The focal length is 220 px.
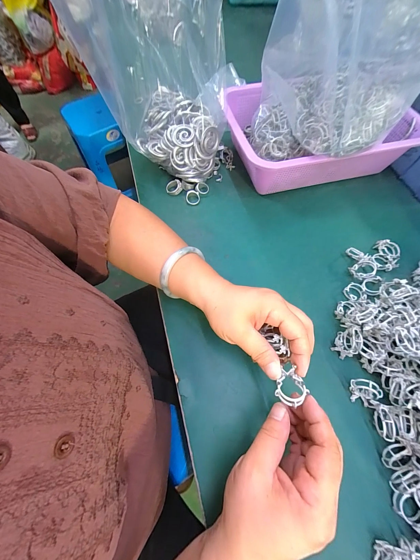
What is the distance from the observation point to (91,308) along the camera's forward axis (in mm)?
208

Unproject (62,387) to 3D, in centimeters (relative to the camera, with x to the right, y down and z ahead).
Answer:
(-10.9, 7.9, 16.0)

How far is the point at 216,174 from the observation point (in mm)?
401

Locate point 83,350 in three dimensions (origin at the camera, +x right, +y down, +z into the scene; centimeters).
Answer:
(-10.5, 5.8, 17.9)

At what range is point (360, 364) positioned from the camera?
256 millimetres

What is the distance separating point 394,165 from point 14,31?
256.2 centimetres

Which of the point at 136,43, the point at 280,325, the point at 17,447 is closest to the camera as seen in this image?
the point at 17,447

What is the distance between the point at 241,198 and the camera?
37.8 cm

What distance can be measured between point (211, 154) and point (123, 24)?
172 millimetres

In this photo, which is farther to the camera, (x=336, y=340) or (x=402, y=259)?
(x=402, y=259)

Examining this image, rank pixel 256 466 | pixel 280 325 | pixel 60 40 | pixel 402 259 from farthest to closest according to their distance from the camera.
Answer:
pixel 60 40
pixel 402 259
pixel 280 325
pixel 256 466

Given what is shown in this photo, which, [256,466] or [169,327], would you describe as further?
[169,327]

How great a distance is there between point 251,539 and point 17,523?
13.8 cm

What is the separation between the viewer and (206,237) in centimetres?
34.1

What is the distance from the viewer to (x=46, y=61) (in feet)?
5.369

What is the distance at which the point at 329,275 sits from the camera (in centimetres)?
31.6

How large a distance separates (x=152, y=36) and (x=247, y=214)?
0.804 feet

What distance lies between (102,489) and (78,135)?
3.604 feet

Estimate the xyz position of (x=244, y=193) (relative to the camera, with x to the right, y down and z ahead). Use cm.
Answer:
(6.1, -15.4, 38.5)

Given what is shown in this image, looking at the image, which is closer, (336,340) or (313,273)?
(336,340)

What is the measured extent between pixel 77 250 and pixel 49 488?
206mm

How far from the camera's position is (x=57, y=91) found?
1773mm

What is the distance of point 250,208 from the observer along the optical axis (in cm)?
36.7
